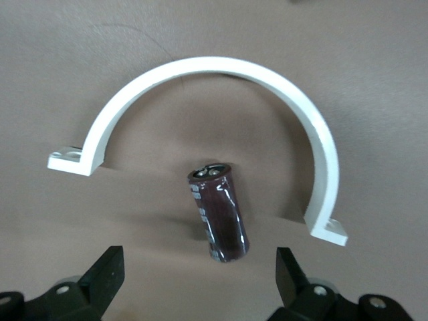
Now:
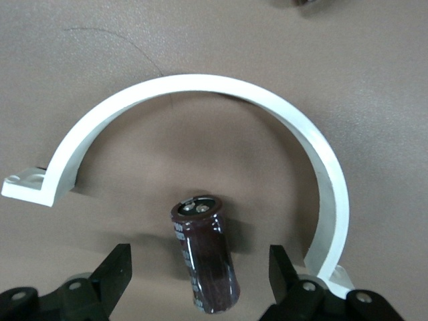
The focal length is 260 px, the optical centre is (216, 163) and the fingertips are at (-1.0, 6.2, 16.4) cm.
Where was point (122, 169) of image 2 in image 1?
[143, 145]
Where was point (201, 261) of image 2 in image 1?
[215, 216]
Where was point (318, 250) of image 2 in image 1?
[314, 205]
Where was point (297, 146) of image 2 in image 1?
[292, 115]
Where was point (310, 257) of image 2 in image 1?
[308, 213]
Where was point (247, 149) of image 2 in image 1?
[249, 121]
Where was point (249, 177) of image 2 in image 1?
[252, 146]
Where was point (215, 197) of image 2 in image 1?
[224, 164]
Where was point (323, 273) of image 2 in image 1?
[319, 224]
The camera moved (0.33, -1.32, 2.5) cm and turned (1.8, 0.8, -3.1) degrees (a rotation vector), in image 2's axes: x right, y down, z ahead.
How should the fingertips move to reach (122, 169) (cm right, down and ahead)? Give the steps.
Match in image 1: (143, 145)
Lens distortion: small
Without the rotation = (143, 145) rotated by (-1.8, -0.8, 3.1) degrees = (140, 149)
Disparity in y = 149 - 169 = -20 px
Pixels from centre = 149 - 163 = -14 px
Depth = (focal length · move down - pixels from centre · move ahead) / disparity = (260 · (-1.32) - (-14) · 2.5) / (-20) = (-343.2 - (-35)) / (-20) = -308.2 / (-20) = 15.4 cm
Right of the camera = (x - centre x) · depth / focal length = (122 - 216) · 15.4 / 260 = -5.6 cm
Down from the camera = (y - centre y) · depth / focal length = (169 - 163) · 15.4 / 260 = 0.4 cm
Offset = (right, down, depth) - fingertips = (-5.6, 0.4, 15.4) - (-1.0, 6.2, 16.4) = (-4.6, -5.8, -1.0) cm
Would the fingertips close on that exact spot? no
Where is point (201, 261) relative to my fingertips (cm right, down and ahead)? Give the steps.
Match in image 1: (215, 216)
Lens distortion: small
Without the rotation = (215, 216) rotated by (-1.8, -0.8, 3.1) degrees = (208, 224)
Disparity in y = 224 - 261 = -37 px
Pixels from centre = 224 - 163 = 61 px
Depth = (focal length · move down - pixels from centre · move ahead) / disparity = (260 · (-1.32) - 61 · 2.5) / (-37) = (-343.2 - 152.5) / (-37) = -495.7 / (-37) = 13.4 cm
Right of the camera = (x - centre x) · depth / focal length = (201 - 216) · 13.4 / 260 = -0.8 cm
Down from the camera = (y - centre y) · depth / focal length = (261 - 163) · 13.4 / 260 = 5.1 cm
Offset = (right, down, depth) - fingertips = (-0.8, 5.1, 13.4) - (-1.0, 6.2, 16.4) = (0.2, -1.1, -3.0) cm
Would the fingertips close on that exact spot? maybe
